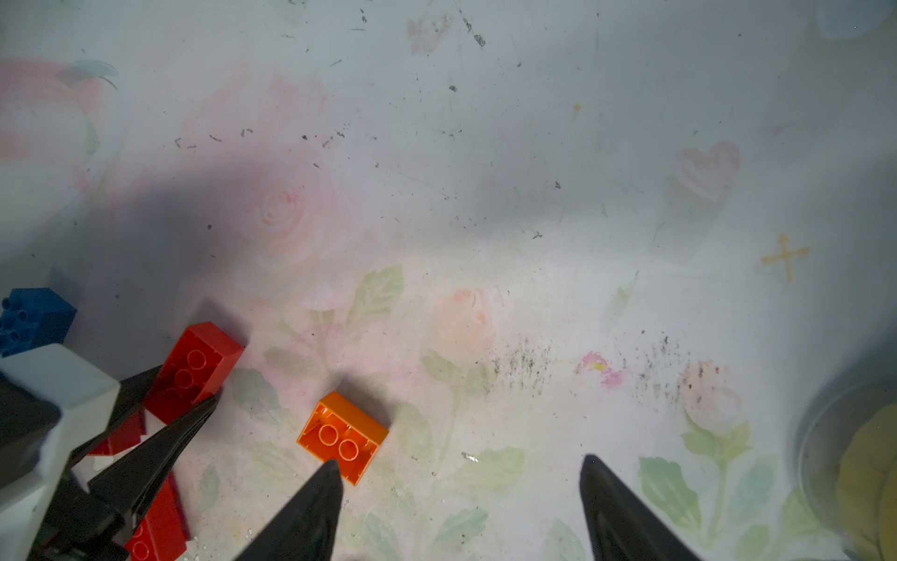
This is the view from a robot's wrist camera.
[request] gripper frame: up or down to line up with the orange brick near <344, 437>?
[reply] Down.
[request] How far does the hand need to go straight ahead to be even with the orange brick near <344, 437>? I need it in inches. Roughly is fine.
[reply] Approximately 3 inches.
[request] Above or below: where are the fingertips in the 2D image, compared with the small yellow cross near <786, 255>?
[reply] Below.
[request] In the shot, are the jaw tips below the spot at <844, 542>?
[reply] No.
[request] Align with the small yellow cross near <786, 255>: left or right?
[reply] Right.
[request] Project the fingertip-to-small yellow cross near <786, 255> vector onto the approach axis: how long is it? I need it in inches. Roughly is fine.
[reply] Approximately 5 inches.
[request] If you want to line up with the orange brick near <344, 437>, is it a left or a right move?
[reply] Left.
